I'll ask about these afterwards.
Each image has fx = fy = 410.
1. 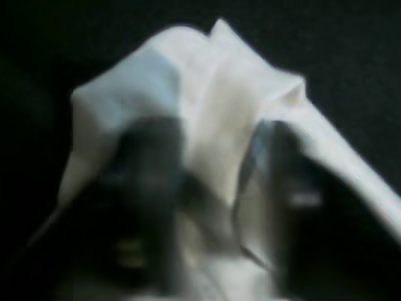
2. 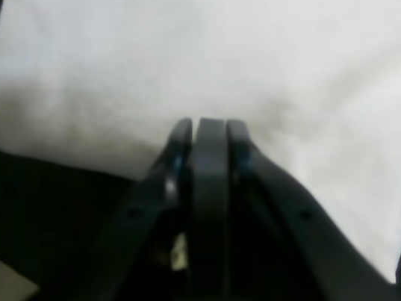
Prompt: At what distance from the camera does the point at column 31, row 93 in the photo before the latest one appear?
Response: 15 centimeters.

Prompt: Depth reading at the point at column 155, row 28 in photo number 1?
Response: 15 centimeters.

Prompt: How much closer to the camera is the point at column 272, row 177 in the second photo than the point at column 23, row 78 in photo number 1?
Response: 6 centimeters.

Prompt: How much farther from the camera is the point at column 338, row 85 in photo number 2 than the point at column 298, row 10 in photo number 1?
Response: 3 centimeters.

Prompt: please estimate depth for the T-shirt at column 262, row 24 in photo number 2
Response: 18 centimeters.

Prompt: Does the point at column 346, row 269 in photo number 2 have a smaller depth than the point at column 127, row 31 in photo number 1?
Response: Yes.

